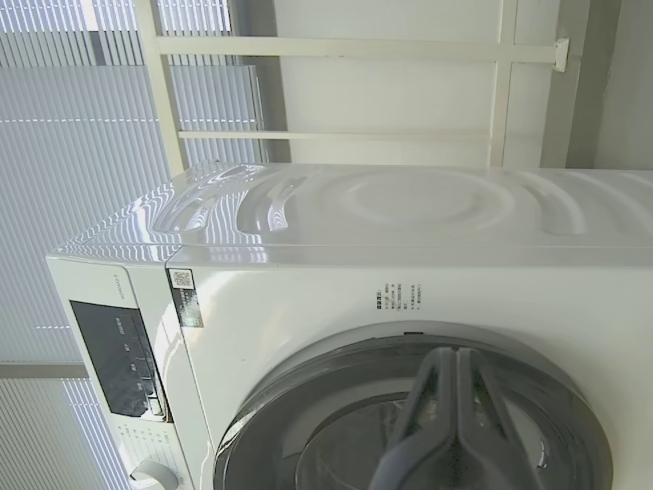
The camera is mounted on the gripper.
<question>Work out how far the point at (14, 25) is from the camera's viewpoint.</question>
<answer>1.231 meters</answer>
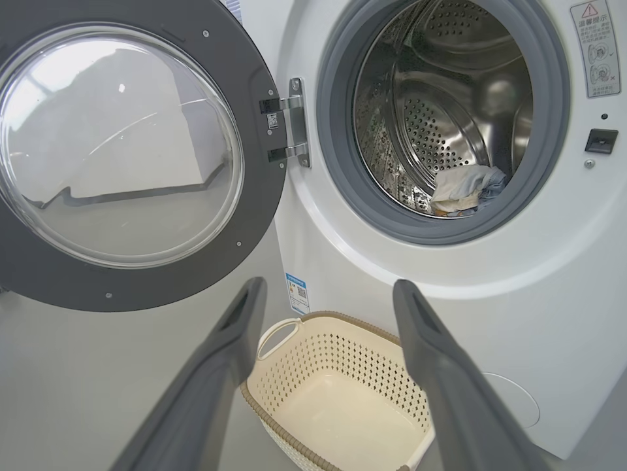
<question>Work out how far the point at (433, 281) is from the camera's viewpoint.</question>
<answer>0.458 meters</answer>
